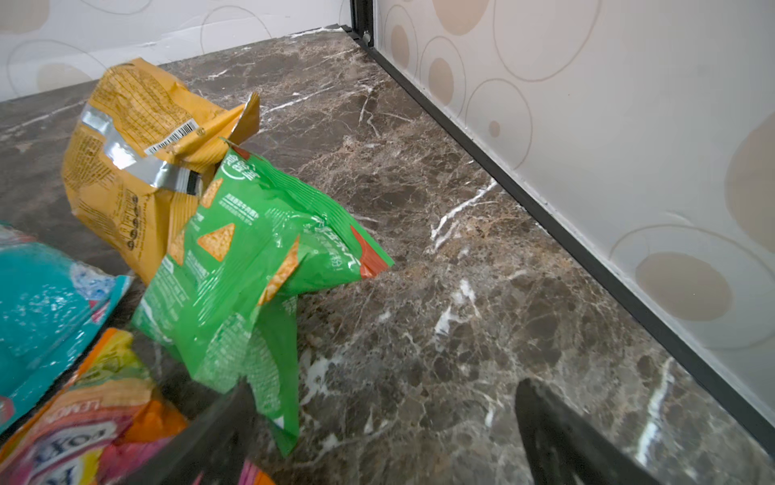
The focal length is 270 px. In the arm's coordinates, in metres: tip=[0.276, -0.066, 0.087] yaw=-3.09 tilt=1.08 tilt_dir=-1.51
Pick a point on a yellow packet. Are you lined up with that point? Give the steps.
Yellow packet: at (134, 168)
Where the gripper would land if lowered vertically: (386, 414)
Offset right in the picture ≈ -0.166 m
Offset up in the picture ≈ 0.128 m
Picture right, in the arm's axes = (cos(yaw), sin(yaw)) = (cos(-3.09), sin(-3.09)) = (-0.999, -0.052)
Picture up, in the arm's axes = (-sin(yaw), cos(yaw)) = (0.052, -0.999)
Move = offset right * picture right + offset up * picture up = -0.166 * (-0.999, -0.052) + 0.128 * (0.052, -0.999) = (0.172, -0.119) m
Goal = tip + move = (0.276, -0.066) + (0.172, -0.119) = (0.448, -0.185) m
Length of the move = sqrt(0.172^2 + (-0.119)^2) = 0.209 m
Lined up (within 0.02 m)? 0.209 >= 0.02, so no
